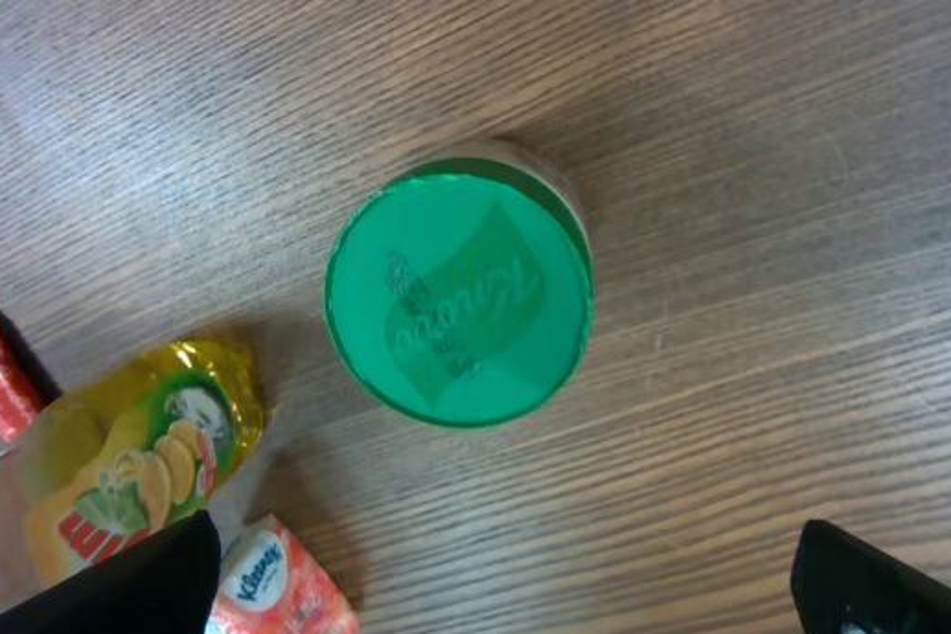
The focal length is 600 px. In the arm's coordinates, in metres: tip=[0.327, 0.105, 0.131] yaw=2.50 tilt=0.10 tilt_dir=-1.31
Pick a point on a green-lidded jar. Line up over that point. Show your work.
Green-lidded jar: at (460, 265)
Going straight down, the gripper lands at: (524, 386)
Gap right in the image ~ -0.016 m
Gap up in the image ~ 0.031 m
Image right, in the arm's axes = (cos(yaw), sin(yaw)) = (cos(2.50), sin(2.50)) = (-0.801, 0.598)
Image up, in the arm's axes = (-sin(yaw), cos(yaw)) = (-0.598, -0.801)
Move = gap right * image right + gap up * image up = -0.016 * (-0.801, 0.598) + 0.031 * (-0.598, -0.801) = (-0.006, -0.034) m
New position = tip + move = (0.327, 0.105) + (-0.006, -0.034) = (0.321, 0.071) m
Distance to move = sqrt((-0.006)**2 + (-0.034)**2) = 0.035 m
Lined up before moving (within 0.02 m)? 0.035 >= 0.02, so no
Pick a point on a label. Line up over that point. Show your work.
Label: at (256, 585)
Going straight down, the gripper lands at: (524, 386)
Gap right in the image ~ -0.113 m
Gap up in the image ~ -0.124 m
Image right, in the arm's axes = (cos(yaw), sin(yaw)) = (cos(2.50), sin(2.50)) = (-0.801, 0.598)
Image up, in the arm's axes = (-sin(yaw), cos(yaw)) = (-0.598, -0.801)
Move = gap right * image right + gap up * image up = -0.113 * (-0.801, 0.598) + (-0.124) * (-0.598, -0.801) = (0.165, 0.032) m
New position = tip + move = (0.327, 0.105) + (0.165, 0.032) = (0.492, 0.137) m
Distance to move = sqrt(0.165**2 + 0.032**2) = 0.168 m
Lined up before moving (within 0.02 m)? 0.168 >= 0.02, so no
